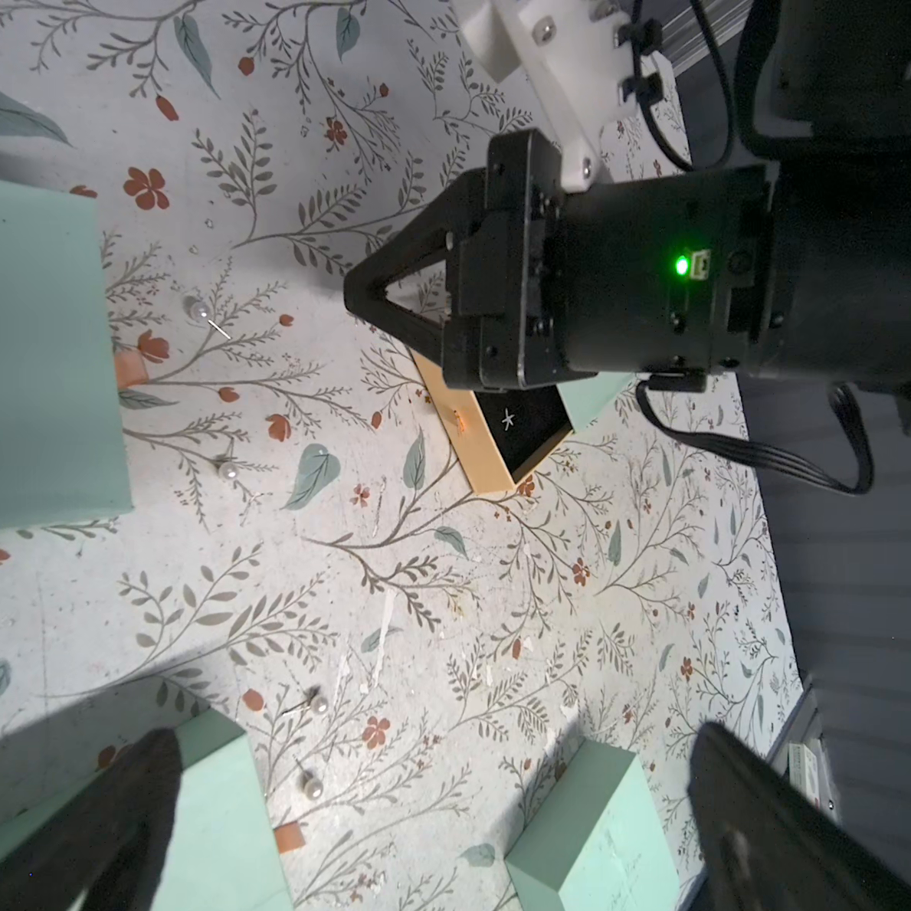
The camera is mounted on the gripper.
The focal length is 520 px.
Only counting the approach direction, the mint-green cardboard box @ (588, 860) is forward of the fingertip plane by 9cm.
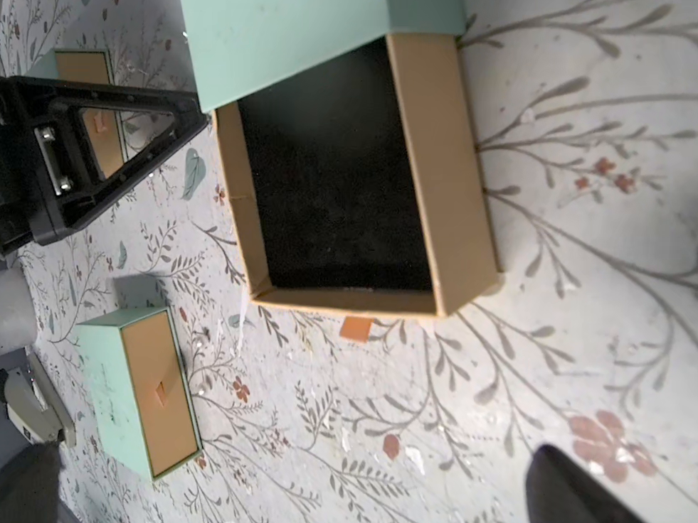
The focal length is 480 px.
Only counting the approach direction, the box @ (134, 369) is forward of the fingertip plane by 16cm.
